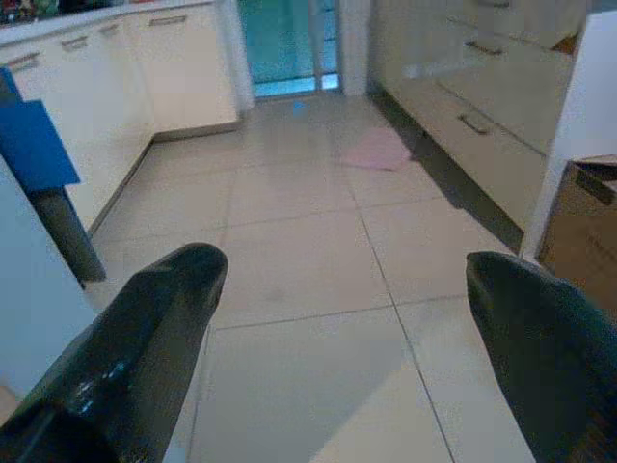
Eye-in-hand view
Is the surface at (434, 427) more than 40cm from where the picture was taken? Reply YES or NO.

YES

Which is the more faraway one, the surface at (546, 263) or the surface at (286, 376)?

Checking the surface at (546, 263) against the surface at (286, 376), the farther from the camera turns out to be the surface at (546, 263).

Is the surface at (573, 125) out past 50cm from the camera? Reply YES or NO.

YES

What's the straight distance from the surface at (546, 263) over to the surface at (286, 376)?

As the crow flies, the surface at (546, 263) to the surface at (286, 376) is 80cm.

